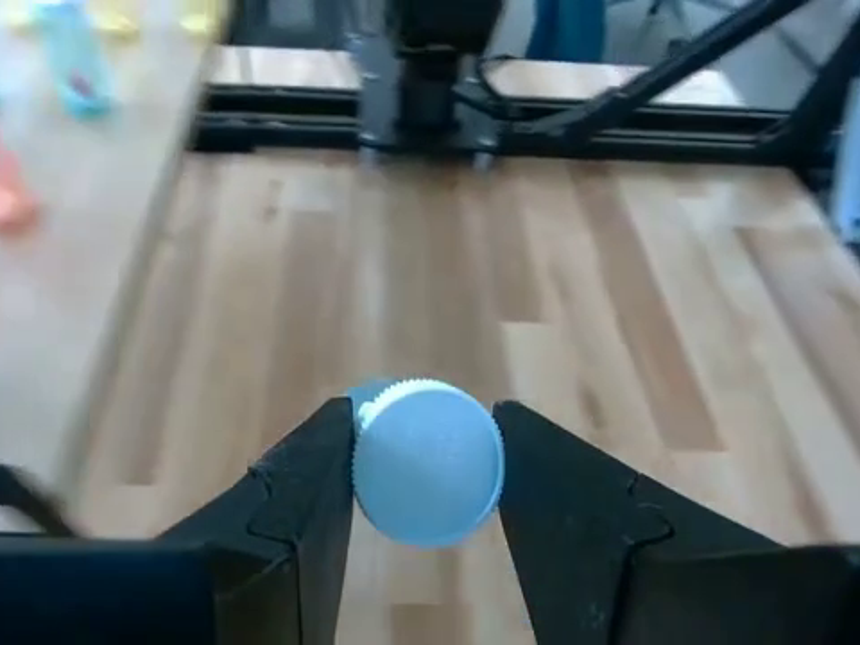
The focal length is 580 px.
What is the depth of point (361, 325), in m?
0.416
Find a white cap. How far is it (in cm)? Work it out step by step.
Position in the image: (430, 445)
Edges: (428, 380), (428, 545)
Size in the image = 545 - 380 = 165 px
Real size ≈ 2.6 cm
Depth = focal length × real size / size in the image = 580 × 2.6 / 165 = 9.1 cm
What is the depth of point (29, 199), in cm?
26.3
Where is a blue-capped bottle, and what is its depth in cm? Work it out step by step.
Position in the image: (67, 29)
Edges: (51, 62), (100, 48)
Size in the image = √((100 - 51)² + (62 - 48)²) = 51 px
Real size ≈ 2.5 cm
Depth = focal length × real size / size in the image = 580 × 2.5 / 51 = 28.4 cm
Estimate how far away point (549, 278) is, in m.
0.455
